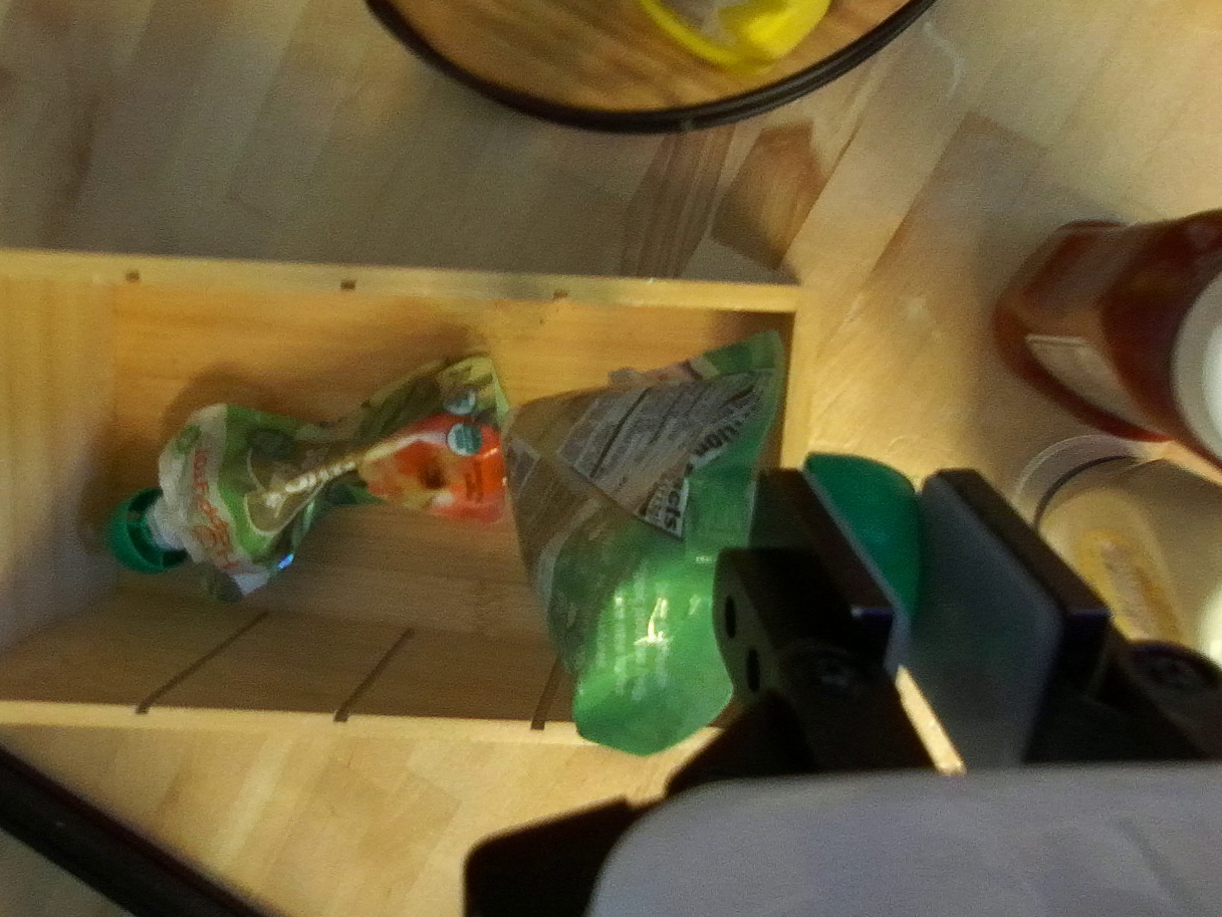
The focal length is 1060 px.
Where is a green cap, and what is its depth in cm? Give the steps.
Position in the image: (142, 555)
Edge pixels: (127, 500), (157, 571)
Span in pixels = √((157 − 127)² + (571 − 500)²) = 77 px
Actual span ≈ 3.1 cm
Distance = focal length × actual span ÷ span in pixels = 1060 × 3.1 ÷ 77 = 42.7 cm
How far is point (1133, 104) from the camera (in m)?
0.335
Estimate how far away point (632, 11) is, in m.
0.342
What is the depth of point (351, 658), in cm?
37.8
